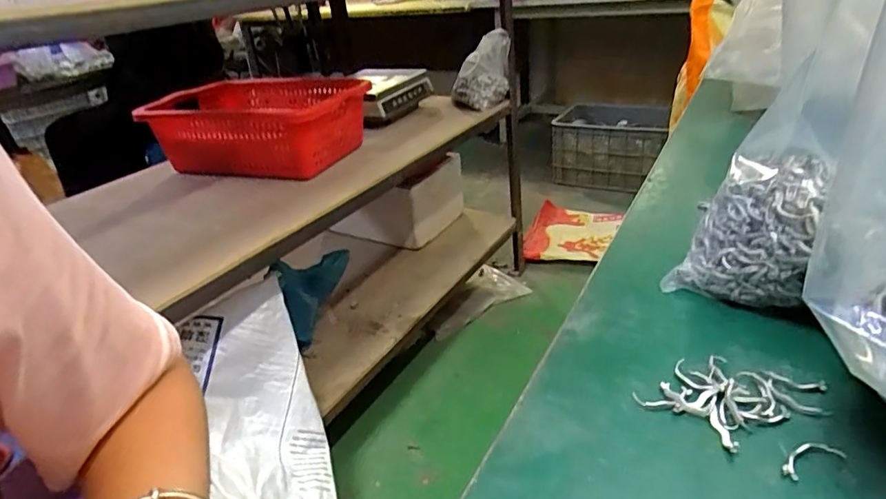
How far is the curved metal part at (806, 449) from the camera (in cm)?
28.7
